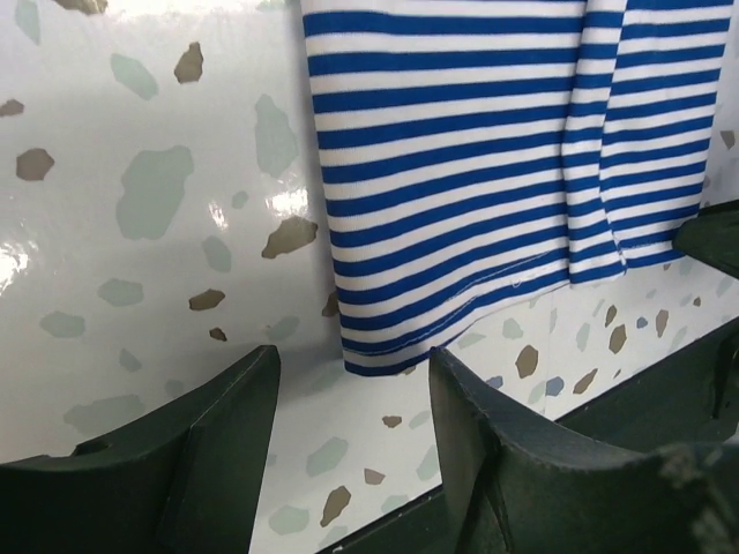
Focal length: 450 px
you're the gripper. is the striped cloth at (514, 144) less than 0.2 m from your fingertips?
Yep
